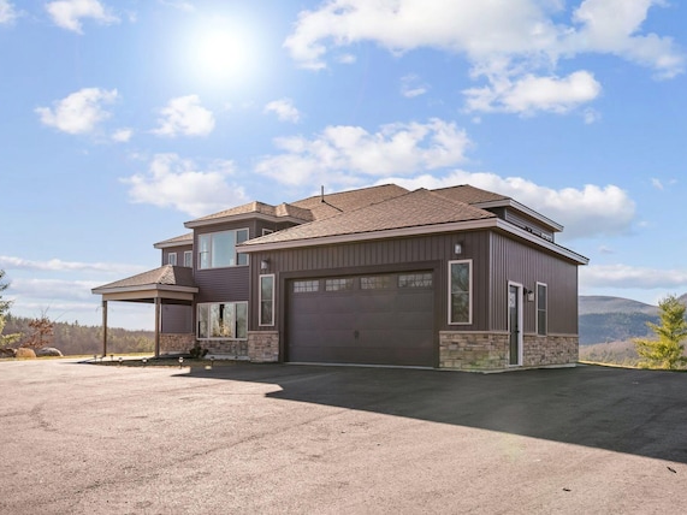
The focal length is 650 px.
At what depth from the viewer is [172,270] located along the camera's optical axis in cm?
2818

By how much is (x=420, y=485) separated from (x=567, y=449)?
7.29ft

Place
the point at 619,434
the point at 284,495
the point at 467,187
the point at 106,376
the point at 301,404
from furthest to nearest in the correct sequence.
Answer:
the point at 467,187 > the point at 106,376 > the point at 301,404 > the point at 619,434 > the point at 284,495

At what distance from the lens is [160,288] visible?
1025 inches

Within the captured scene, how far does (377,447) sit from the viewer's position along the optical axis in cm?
738

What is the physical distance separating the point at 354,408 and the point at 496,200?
535 inches

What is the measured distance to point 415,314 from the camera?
57.9 ft

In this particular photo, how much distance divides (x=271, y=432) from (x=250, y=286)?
45.9 feet

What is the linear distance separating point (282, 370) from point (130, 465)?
10662 mm

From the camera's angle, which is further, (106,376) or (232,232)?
(232,232)

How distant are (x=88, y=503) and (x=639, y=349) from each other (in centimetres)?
4980

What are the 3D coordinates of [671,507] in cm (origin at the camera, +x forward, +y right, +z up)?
(527, 267, -203)

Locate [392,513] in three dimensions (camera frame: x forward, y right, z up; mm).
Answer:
(5127, 388, -2011)

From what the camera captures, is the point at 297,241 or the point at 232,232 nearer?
the point at 297,241

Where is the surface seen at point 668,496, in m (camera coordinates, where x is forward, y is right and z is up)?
(5.54, 2.78, -2.04)

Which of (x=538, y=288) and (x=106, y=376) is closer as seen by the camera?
(x=106, y=376)

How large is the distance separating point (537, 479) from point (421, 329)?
11.4 m

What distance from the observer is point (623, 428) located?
830cm

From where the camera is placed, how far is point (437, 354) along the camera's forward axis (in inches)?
671

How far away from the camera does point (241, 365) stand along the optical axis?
65.8 feet

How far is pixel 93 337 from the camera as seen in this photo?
54.7m

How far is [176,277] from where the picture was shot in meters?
27.6

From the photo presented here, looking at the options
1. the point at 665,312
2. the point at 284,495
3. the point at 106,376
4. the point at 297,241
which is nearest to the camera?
the point at 284,495
